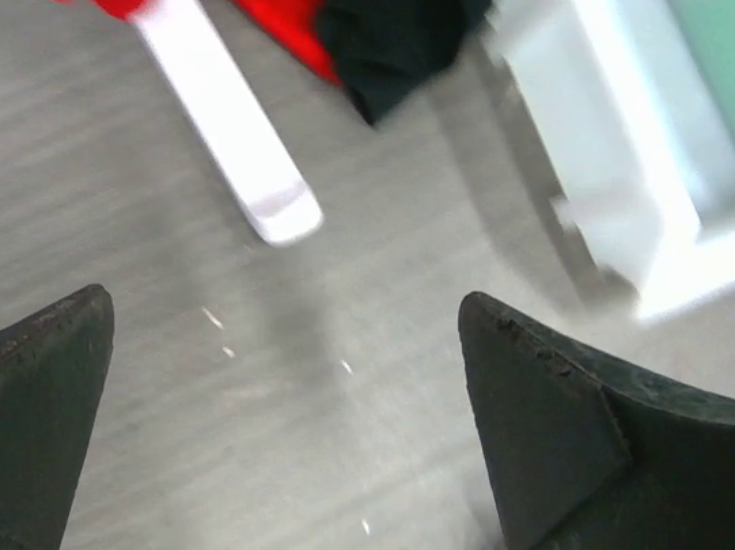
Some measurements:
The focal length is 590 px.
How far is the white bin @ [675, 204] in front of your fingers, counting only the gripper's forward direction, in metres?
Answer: 0.064
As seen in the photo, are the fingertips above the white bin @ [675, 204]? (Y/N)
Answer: N
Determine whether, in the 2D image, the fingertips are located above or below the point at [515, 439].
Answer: above
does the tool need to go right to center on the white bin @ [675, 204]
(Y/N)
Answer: Y
